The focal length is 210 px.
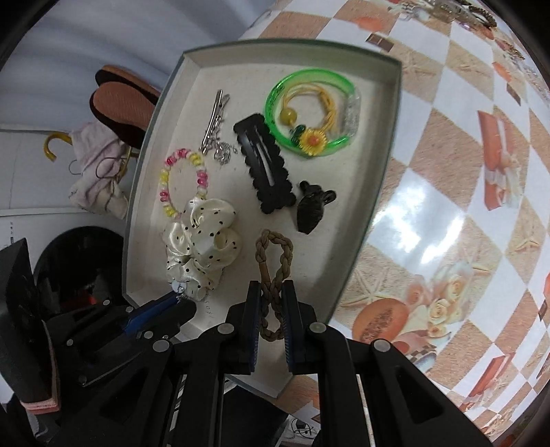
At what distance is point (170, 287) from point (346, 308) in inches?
7.17

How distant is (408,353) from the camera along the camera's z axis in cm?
13.3

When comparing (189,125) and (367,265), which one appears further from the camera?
(189,125)

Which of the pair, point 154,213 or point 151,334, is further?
point 154,213

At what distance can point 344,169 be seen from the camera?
14.3cm

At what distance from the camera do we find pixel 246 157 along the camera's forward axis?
0.162 metres

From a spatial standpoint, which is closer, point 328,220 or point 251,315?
point 251,315

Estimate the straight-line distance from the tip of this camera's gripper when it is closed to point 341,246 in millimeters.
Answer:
61

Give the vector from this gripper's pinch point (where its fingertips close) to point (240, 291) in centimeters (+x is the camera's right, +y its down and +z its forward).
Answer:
(-2.7, 1.3, 5.1)

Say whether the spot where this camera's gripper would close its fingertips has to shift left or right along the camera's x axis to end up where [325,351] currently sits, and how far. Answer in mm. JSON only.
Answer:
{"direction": "right", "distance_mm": 19}

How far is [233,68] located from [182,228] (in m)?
0.170

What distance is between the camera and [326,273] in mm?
154

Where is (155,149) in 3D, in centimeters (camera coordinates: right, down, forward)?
(-12.0, -8.9, 18.6)

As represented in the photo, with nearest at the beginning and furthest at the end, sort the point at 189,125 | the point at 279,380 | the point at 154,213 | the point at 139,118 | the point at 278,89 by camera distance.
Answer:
1. the point at 278,89
2. the point at 279,380
3. the point at 189,125
4. the point at 154,213
5. the point at 139,118

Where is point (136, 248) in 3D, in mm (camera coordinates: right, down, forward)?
(-153, 16, 208)

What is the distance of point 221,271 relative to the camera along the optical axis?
177mm

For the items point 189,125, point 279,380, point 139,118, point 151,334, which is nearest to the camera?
point 151,334

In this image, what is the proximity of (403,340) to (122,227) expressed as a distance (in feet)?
2.573

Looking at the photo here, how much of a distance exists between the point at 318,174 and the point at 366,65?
103 mm

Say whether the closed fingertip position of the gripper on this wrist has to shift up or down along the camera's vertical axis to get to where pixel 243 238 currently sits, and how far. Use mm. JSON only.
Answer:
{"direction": "up", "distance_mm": 34}

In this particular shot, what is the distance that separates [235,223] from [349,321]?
124 millimetres

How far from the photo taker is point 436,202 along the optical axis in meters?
0.123

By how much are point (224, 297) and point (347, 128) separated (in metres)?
0.175

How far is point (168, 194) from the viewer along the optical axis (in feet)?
0.661

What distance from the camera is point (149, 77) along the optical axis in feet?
1.204

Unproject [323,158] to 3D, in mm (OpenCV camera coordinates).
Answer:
(41, -57, 147)

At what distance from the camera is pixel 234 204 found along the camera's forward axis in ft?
0.572
